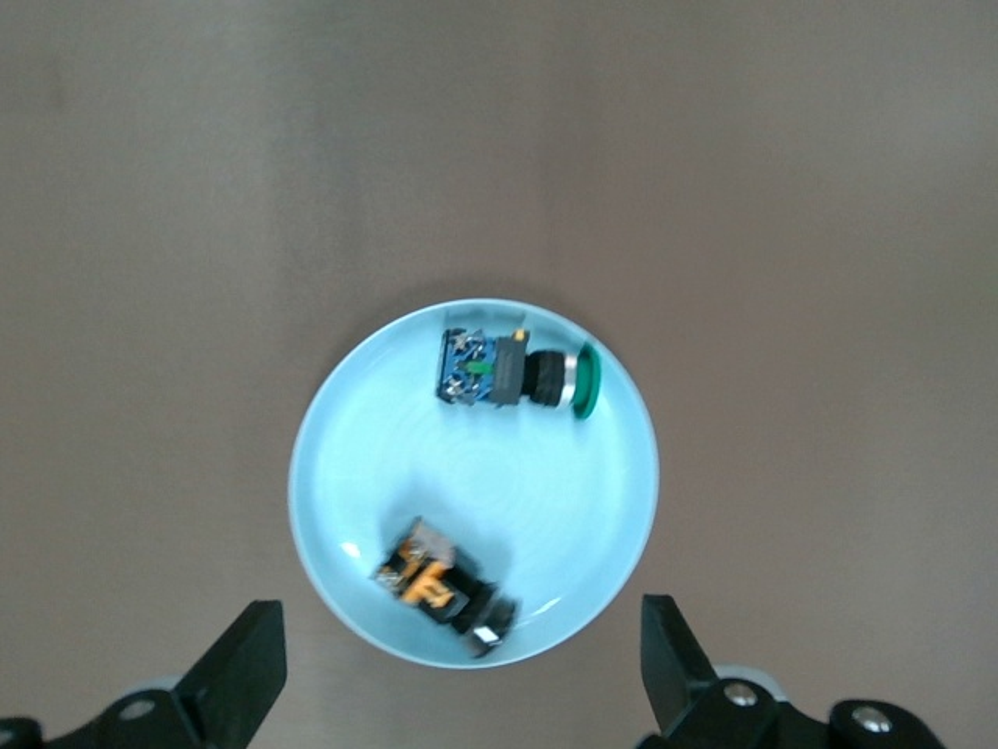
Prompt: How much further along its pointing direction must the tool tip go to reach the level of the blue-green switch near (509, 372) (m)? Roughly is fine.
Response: The blue-green switch near (509, 372): 0.12m.

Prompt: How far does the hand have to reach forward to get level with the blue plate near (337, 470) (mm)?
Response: Looks like 133mm.

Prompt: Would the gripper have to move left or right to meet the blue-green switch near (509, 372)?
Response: Right for the blue-green switch near (509, 372).

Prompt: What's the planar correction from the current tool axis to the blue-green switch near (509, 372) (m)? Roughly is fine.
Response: You'd move 0.01m right and 0.06m up.

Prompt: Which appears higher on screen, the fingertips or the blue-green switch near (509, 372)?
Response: The blue-green switch near (509, 372) is higher in the image.

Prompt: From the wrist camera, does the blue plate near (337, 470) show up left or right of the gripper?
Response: Left, I think.

